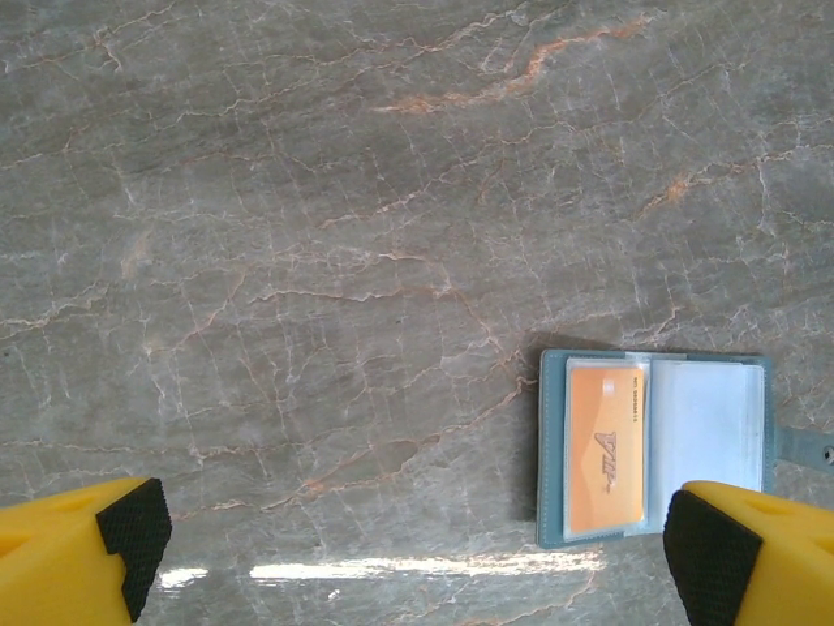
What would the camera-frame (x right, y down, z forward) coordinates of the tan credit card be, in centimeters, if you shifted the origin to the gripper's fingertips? (10.6, 0.9, 18.6)
